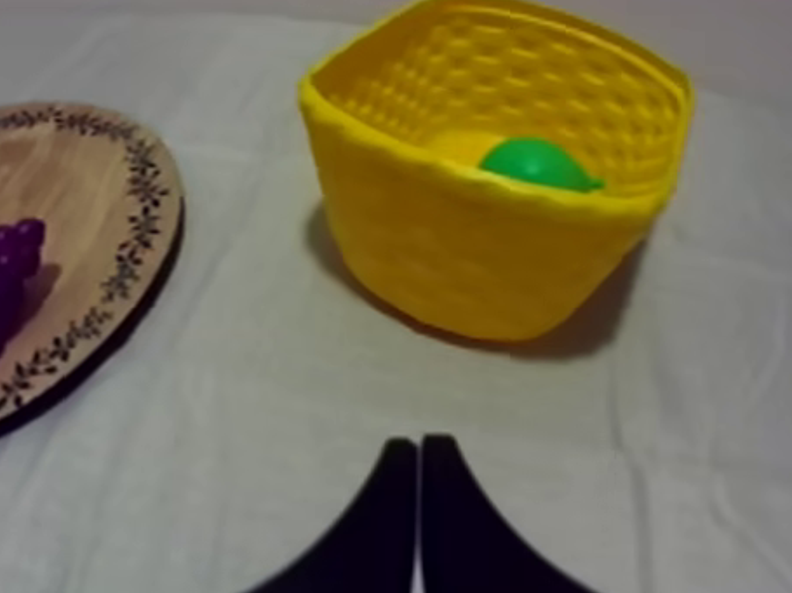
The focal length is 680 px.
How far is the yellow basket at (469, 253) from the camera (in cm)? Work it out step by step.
True span ≈ 16.2 cm
Opposite edges: (300, 104), (653, 221)
Span in pixels = √((653 − 300)² + (221 − 104)²) = 372 px
Depth = focal length × true span ÷ span in pixels = 680 × 16.2 ÷ 372 = 29.6 cm
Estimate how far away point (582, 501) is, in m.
0.29
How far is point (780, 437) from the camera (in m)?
0.33
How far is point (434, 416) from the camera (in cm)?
31.3
